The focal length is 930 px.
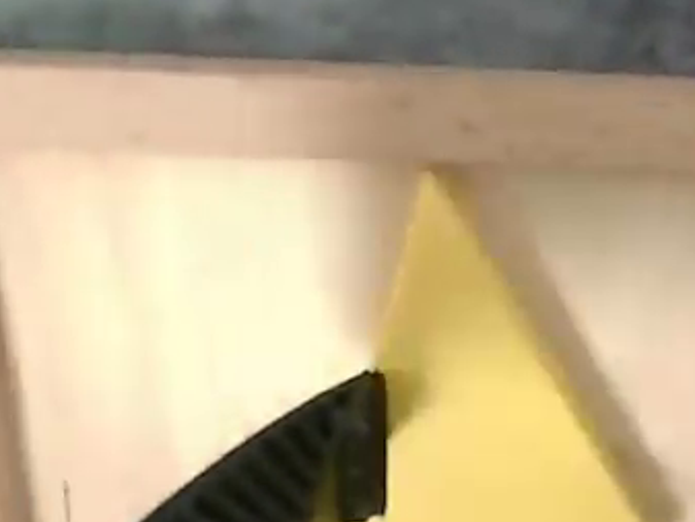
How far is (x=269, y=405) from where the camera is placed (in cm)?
13.6

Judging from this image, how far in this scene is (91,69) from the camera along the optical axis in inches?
4.40

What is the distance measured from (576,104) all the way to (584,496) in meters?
0.06

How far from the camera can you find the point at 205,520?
9.8 cm

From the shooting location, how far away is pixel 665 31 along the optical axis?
0.11 metres

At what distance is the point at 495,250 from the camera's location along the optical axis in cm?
12.0

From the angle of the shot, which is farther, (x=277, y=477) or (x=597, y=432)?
(x=597, y=432)

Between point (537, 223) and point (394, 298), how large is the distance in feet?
0.07

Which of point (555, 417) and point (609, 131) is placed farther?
point (555, 417)

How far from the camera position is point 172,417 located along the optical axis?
139mm

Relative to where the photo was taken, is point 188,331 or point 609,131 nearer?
point 609,131

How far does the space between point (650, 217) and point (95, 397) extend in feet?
0.27

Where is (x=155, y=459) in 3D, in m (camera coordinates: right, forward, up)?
(-0.028, 0.142, -0.029)

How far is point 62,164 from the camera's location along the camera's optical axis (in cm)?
12.5

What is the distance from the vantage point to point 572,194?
11.6 cm

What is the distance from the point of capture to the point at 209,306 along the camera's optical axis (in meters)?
0.13

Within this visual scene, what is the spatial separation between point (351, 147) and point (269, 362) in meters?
0.04

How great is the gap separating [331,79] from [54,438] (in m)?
0.07

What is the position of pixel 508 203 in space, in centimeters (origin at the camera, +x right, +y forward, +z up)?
(2.1, 11.8, 0.7)

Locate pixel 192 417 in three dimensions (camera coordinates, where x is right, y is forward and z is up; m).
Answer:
(-0.022, 0.138, -0.023)

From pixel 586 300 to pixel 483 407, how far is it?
0.02m
